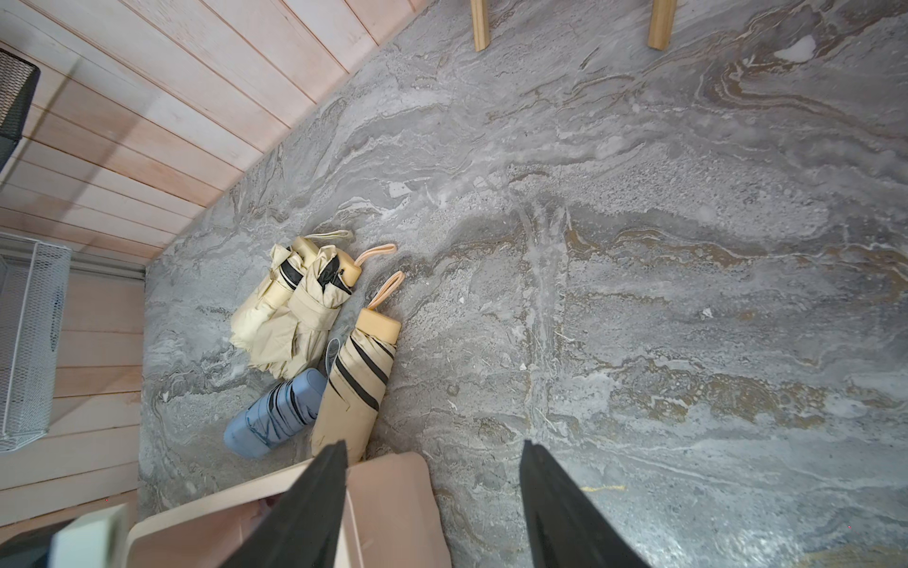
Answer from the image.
Input: Which sideways direction is toward the tan umbrella near (x=361, y=371) for the gripper, left or right?
Output: Left
Input: quick one: in the image, would the strap near (x=392, y=282) go down or up to get to the tan umbrella near (x=361, y=371)?
Output: Down
Input: Which sideways direction should the gripper take to stay clear of the strap near (x=392, y=282)?
Output: Right
